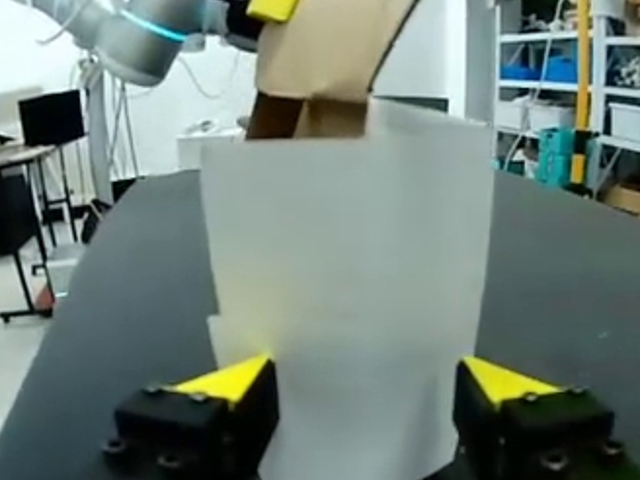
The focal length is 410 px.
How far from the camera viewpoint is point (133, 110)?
2.890 m

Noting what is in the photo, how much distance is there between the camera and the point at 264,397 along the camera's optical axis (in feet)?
0.353

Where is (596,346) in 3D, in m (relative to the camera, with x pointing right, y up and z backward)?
(0.177, -0.074, -0.217)

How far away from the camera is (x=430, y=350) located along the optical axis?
125mm

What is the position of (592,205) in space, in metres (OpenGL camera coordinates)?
(0.414, 0.044, -0.524)

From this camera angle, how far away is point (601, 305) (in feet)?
0.859

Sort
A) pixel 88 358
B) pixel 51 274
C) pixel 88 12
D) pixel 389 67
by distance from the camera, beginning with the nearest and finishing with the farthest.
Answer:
pixel 88 358
pixel 88 12
pixel 51 274
pixel 389 67

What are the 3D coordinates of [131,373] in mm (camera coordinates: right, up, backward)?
(-112, -80, -216)

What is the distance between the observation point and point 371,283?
4.48 inches

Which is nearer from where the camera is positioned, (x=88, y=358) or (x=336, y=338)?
(x=336, y=338)

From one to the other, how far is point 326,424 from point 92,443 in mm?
125

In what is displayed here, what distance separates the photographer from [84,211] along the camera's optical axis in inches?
109.25

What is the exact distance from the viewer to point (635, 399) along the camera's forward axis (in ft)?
0.540

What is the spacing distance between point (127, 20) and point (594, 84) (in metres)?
2.907

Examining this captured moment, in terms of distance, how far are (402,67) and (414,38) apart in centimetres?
31.1

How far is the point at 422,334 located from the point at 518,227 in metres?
0.381

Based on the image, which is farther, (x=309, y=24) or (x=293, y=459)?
(x=309, y=24)

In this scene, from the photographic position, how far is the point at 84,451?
15.4 centimetres

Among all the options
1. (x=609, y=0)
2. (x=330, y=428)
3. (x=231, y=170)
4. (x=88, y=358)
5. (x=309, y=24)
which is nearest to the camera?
(x=231, y=170)

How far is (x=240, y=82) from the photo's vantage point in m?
3.061

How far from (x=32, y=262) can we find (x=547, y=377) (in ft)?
9.264

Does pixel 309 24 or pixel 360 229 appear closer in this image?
pixel 360 229

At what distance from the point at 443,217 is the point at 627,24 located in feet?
9.992
